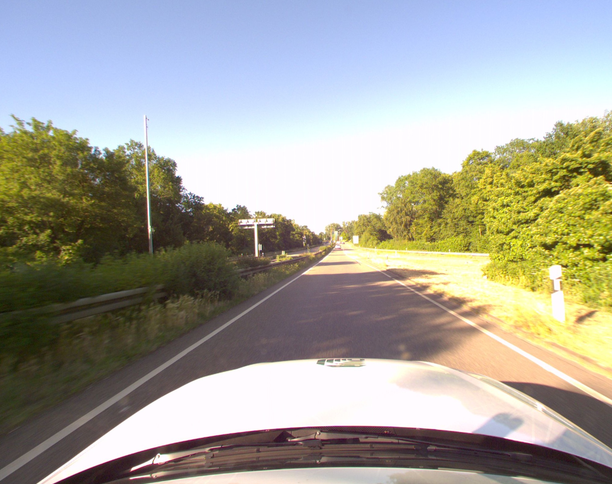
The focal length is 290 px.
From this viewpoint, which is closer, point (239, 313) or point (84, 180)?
point (239, 313)

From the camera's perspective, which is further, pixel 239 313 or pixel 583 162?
pixel 583 162

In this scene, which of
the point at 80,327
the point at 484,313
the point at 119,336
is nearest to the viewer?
the point at 80,327

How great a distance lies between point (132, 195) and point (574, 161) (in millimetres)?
23479

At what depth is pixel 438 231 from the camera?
68.8 m

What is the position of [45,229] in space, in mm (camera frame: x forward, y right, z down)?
(18933, -15005, -708)

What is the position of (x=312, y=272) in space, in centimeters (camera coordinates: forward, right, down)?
(1952, 57, 201)

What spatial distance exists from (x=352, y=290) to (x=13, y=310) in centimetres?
845

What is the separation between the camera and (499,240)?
13.8m

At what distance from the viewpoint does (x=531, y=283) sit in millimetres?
10043

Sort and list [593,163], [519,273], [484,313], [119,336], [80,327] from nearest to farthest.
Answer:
1. [80,327]
2. [119,336]
3. [484,313]
4. [593,163]
5. [519,273]

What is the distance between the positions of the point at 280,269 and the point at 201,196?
72.6 m

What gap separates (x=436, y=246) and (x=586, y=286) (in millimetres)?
47124

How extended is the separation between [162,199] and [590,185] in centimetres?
6238

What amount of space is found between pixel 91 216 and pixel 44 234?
86.7 inches

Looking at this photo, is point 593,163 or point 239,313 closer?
point 239,313

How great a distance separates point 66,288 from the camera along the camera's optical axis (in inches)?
176

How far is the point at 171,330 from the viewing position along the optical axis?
5926mm

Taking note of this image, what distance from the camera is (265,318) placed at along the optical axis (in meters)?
6.80

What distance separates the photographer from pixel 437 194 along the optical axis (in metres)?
67.8

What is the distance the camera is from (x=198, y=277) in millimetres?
8179

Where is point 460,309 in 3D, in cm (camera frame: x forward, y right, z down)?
(672, 376, 162)

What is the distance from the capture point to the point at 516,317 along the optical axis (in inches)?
190
